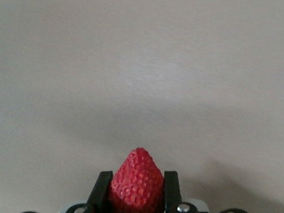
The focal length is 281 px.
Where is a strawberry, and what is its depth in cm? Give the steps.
Position in the image: (136, 188)
Endpoints: (109, 186), (163, 186)
Apparent size = 163 - 109 = 54 px
Physical size: about 2.7 cm
Distance = focal length * physical size / apparent size = 281 * 2.7 / 54 = 14.1 cm
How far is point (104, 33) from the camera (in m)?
0.240
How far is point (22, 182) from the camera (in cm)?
26.0
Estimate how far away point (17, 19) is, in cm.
28.8
